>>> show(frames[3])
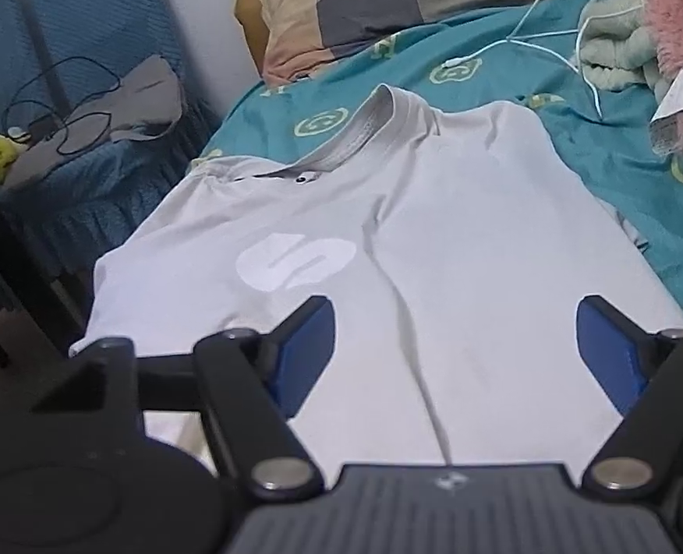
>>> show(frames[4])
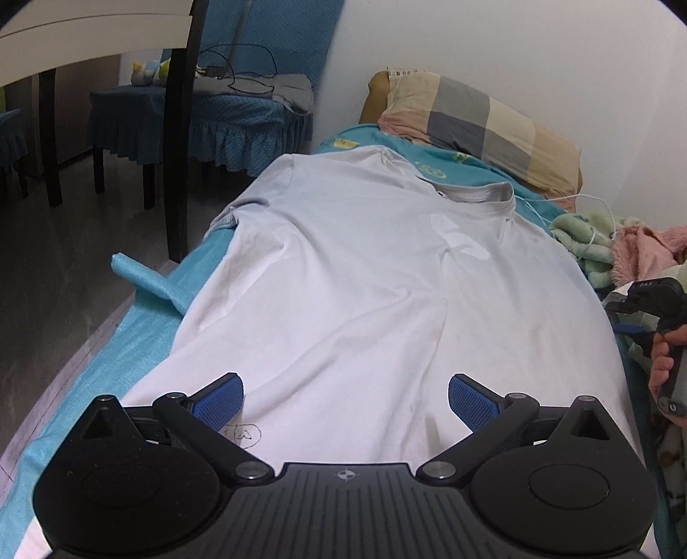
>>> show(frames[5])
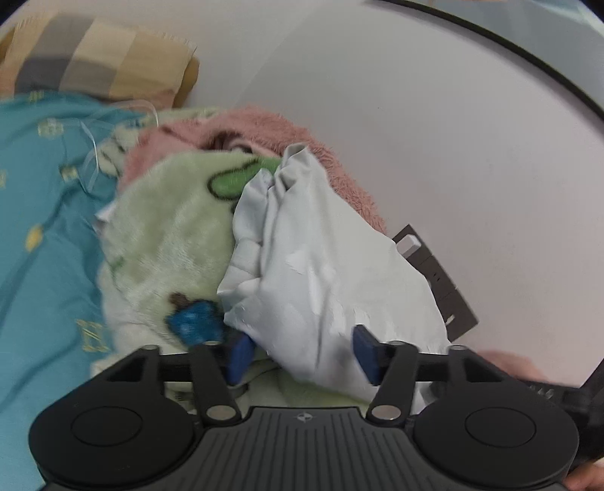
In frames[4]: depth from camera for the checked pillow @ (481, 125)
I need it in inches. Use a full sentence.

The checked pillow @ (481, 125) appears at a camera distance of 31.2 inches.

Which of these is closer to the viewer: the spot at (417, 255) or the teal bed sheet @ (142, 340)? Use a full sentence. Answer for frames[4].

Comparing the spot at (417, 255) with the teal bed sheet @ (142, 340), the nearer to the camera is the teal bed sheet @ (142, 340).

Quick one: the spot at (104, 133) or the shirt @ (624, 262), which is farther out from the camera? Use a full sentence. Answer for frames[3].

Between the shirt @ (624, 262) and the spot at (104, 133), the more distant from the lens is the spot at (104, 133).

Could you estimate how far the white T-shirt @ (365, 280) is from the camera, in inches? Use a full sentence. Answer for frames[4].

Judging by eye, the white T-shirt @ (365, 280) is 10.8 inches from the camera.

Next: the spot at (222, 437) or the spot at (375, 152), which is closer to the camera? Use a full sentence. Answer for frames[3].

Of the spot at (222, 437) and the spot at (375, 152), nearest the camera position is the spot at (222, 437).

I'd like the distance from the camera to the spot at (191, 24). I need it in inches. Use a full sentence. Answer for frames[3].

From where the picture was taken, the spot at (191, 24) is about 50.0 inches away.

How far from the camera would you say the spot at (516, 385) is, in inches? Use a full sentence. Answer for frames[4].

Measured from the camera, the spot at (516, 385) is 9.1 inches away.

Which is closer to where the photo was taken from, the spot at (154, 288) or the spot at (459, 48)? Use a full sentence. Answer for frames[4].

Measured from the camera, the closer of the spot at (154, 288) and the spot at (459, 48) is the spot at (154, 288).

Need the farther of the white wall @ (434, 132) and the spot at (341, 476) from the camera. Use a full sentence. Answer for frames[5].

As for the white wall @ (434, 132) and the spot at (341, 476), the farther away is the white wall @ (434, 132).

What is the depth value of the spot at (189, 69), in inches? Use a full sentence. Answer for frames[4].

Judging by eye, the spot at (189, 69) is 19.1 inches from the camera.

